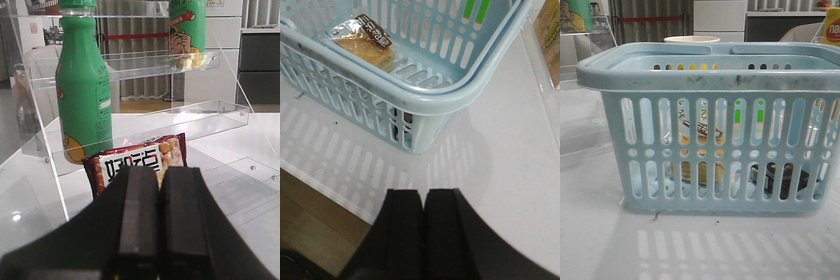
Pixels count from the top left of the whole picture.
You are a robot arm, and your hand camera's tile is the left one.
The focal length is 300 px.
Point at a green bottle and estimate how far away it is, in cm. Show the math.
Pixel: (84, 90)
Edge pixels: (55, 75), (109, 73)
Apparent size = sqrt((109 - 55)^2 + (75 - 73)^2) = 54 px
Actual size ≈ 6.4 cm
Depth = focal length * actual size / apparent size = 300 * 6.4 / 54 = 35.6 cm
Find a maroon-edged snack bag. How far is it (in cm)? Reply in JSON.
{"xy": [141, 159], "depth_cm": 37.1}
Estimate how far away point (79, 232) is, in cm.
7.2
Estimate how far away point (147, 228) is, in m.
0.08
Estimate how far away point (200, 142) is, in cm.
71.3
